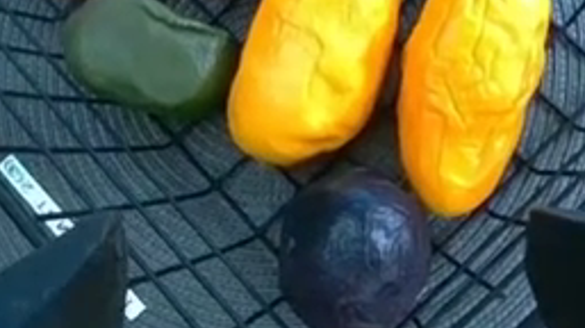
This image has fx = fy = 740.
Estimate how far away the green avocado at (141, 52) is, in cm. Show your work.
True size ≈ 7.3 cm
Edges: (66, 20), (225, 88)
Size in pixels = √((225 - 66)² + (88 - 20)²) = 173 px
Depth = focal length · true size / size in pixels = 740 · 7.3 / 173 = 31.2 cm
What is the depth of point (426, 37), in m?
0.277
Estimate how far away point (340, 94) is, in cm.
28.2
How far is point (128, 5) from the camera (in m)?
0.305
